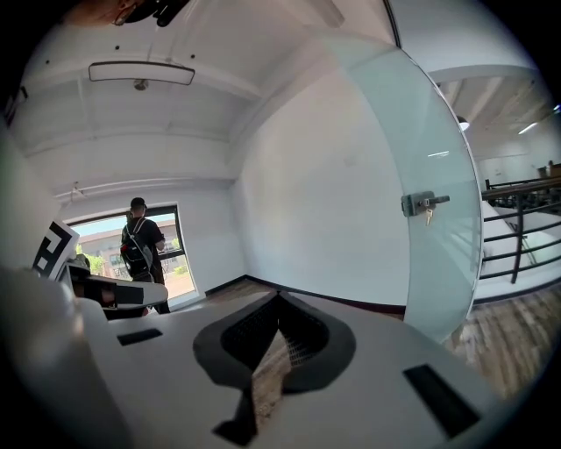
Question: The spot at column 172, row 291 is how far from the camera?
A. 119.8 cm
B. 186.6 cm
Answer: B

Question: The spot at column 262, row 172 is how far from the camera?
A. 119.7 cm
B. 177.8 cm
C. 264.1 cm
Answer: B

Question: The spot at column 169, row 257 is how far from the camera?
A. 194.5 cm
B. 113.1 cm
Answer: A

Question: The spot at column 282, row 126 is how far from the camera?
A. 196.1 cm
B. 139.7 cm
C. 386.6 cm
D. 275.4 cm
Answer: B

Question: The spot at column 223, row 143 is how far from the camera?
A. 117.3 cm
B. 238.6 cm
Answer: B

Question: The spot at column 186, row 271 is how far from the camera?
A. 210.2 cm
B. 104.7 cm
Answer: A

